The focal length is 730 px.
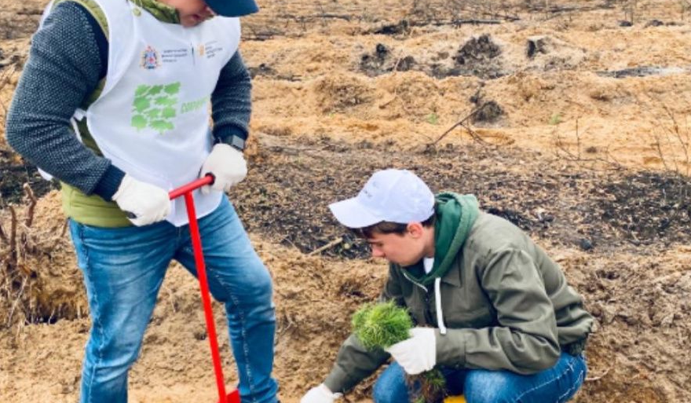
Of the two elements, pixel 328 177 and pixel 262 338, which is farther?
pixel 328 177

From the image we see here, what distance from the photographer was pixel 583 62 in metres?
9.35

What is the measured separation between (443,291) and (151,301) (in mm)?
895

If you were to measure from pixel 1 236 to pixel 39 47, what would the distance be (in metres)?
1.95

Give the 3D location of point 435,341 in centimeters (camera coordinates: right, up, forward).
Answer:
(27, -42, 219)

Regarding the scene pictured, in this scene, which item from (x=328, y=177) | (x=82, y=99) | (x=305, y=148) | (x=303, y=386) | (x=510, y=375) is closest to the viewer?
(x=82, y=99)

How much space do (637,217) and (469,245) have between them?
2.32 metres

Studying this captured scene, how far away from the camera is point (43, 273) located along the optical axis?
11.8 feet

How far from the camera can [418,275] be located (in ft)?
7.49

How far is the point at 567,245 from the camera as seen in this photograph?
380 centimetres

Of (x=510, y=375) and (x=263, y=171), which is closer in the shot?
(x=510, y=375)

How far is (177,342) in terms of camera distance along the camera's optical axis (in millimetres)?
3368

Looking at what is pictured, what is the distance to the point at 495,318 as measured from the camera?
2.26 meters

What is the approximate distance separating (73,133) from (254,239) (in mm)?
2110

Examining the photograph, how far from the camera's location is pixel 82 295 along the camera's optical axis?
3.62 meters

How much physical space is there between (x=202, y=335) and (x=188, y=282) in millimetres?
339

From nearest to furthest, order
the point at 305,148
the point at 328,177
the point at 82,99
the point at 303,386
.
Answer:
the point at 82,99 → the point at 303,386 → the point at 328,177 → the point at 305,148

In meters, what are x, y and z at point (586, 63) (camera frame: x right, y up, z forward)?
(3.05, 1.75, 9.33)

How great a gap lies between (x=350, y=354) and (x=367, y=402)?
2.37 feet

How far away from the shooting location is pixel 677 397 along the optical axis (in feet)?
9.49

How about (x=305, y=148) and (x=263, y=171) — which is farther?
(x=305, y=148)

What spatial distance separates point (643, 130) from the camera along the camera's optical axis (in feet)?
20.3

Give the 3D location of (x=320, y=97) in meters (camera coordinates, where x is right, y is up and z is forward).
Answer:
(-0.26, 1.10, 7.75)
